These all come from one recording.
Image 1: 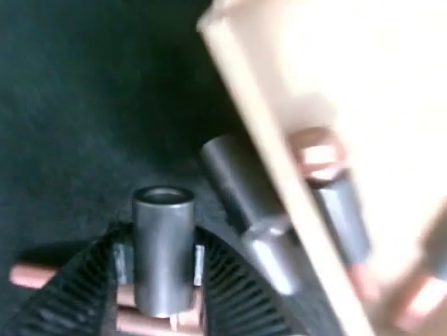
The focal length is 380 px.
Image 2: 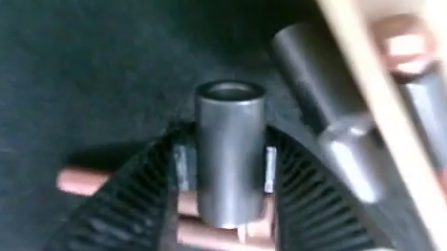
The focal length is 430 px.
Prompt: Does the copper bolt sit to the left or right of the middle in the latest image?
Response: left

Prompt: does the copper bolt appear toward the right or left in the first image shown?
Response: left

